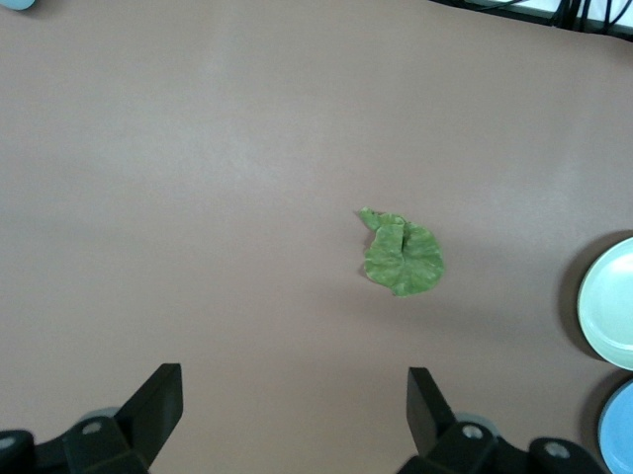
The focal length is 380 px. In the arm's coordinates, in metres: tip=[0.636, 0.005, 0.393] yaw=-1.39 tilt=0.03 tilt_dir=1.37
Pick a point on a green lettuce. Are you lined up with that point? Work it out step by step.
Green lettuce: pixel (403, 257)
Going straight down, the gripper lands at: (320, 262)
Offset right in the picture ≈ 0.117 m
Offset up in the picture ≈ 0.007 m
Picture right, in the arm's axes = (cos(yaw), sin(yaw)) = (cos(-1.39), sin(-1.39)) = (0.180, -0.984)
Picture up, in the arm's axes = (-sin(yaw), cos(yaw)) = (0.984, 0.180)
Move = offset right * picture right + offset up * picture up = 0.117 * (0.180, -0.984) + 0.007 * (0.984, 0.180) = (0.028, -0.114) m
Target = tip + move = (0.636, 0.005) + (0.028, -0.114) = (0.664, -0.109) m
Distance to move = sqrt(0.028^2 + (-0.114)^2) = 0.117 m
Lined up (within 0.02 m)? 0.117 >= 0.02, so no
